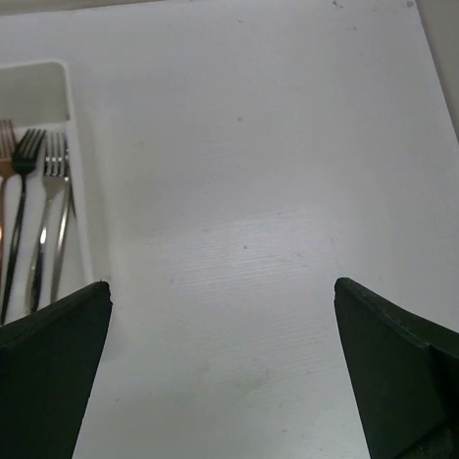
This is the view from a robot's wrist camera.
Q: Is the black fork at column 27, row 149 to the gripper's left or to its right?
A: left
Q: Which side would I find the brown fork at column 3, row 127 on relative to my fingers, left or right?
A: left
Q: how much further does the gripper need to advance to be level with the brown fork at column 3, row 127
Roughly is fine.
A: roughly 0.29 meters
